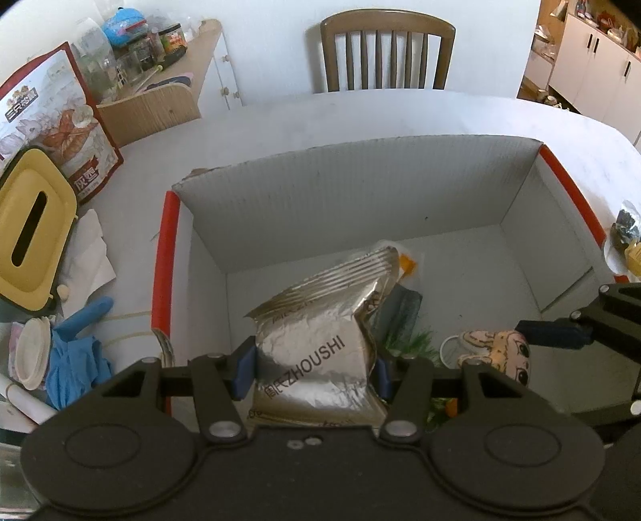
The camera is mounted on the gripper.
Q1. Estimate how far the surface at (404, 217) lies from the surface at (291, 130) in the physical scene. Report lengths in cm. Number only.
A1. 21

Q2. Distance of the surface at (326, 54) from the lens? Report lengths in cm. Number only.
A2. 73

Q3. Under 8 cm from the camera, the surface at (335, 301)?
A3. no

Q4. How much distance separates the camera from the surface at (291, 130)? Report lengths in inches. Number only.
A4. 14

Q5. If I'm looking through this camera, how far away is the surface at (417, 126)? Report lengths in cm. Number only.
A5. 34

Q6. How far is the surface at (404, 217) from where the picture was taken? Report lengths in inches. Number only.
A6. 9

